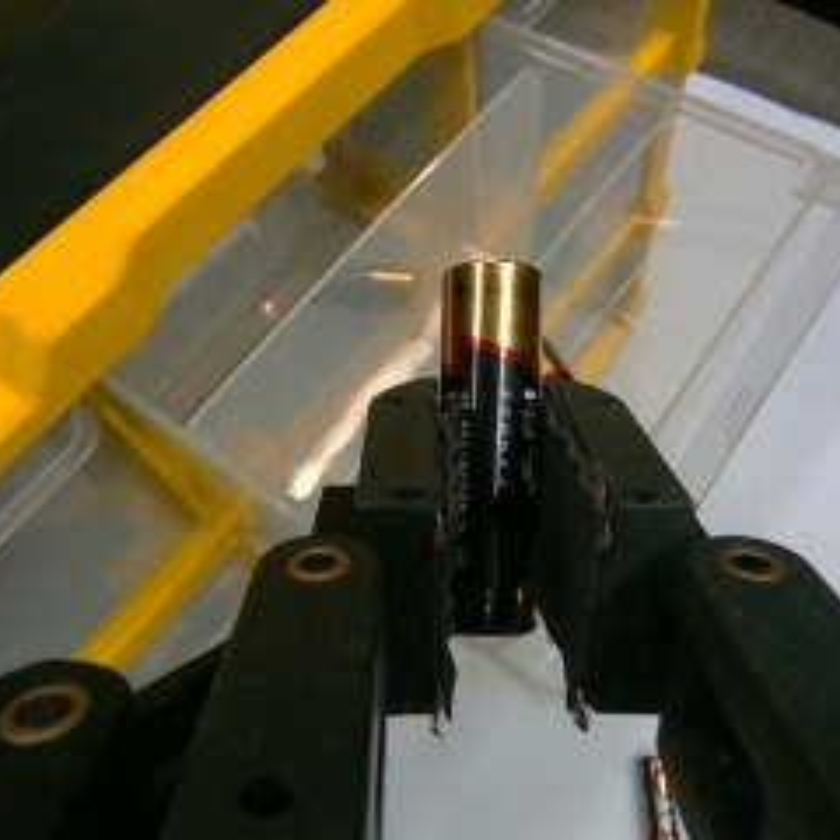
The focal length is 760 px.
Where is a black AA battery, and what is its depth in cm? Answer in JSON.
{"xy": [488, 295], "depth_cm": 9.1}
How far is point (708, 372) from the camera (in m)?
0.130
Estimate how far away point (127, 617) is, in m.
0.201
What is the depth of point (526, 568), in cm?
9.0
